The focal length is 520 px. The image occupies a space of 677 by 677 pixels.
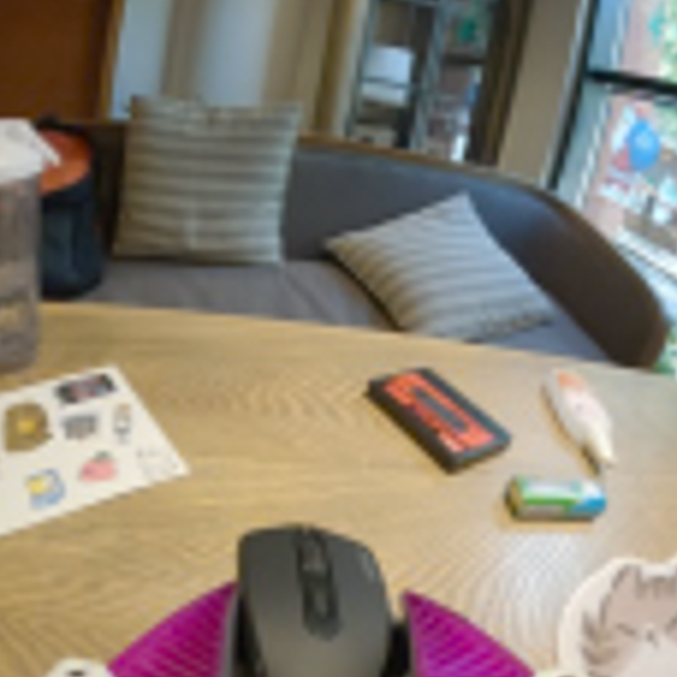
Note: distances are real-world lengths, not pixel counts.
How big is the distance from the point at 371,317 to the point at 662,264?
1.198 meters

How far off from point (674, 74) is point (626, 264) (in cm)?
92.6

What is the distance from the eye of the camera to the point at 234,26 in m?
2.095

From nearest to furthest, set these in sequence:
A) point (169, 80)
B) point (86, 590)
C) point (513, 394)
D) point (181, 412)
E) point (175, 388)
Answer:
point (86, 590), point (181, 412), point (175, 388), point (513, 394), point (169, 80)

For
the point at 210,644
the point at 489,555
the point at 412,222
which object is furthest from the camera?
the point at 412,222

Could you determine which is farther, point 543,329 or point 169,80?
point 169,80

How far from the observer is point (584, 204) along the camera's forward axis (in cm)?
202.1

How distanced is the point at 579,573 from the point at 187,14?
8.591 ft

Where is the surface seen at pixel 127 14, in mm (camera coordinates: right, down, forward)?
(-977, -1607, 1981)

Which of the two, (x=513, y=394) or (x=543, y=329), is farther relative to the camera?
(x=543, y=329)

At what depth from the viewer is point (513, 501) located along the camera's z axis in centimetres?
37.4

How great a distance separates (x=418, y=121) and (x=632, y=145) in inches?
37.66

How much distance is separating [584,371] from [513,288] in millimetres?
670

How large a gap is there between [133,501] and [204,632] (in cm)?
23.0

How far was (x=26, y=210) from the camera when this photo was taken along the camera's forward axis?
0.358m

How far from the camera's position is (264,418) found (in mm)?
423

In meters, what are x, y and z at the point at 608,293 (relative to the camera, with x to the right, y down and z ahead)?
(0.750, -0.144, 1.309)

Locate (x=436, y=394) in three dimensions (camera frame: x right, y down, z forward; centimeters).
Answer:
(9.1, 5.1, 47.4)

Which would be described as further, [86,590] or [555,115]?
[555,115]

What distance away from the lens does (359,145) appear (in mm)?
1408

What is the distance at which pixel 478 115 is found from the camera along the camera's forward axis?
2.439 metres

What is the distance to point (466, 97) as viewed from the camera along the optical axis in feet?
8.122

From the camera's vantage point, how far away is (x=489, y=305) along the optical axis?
1.208m
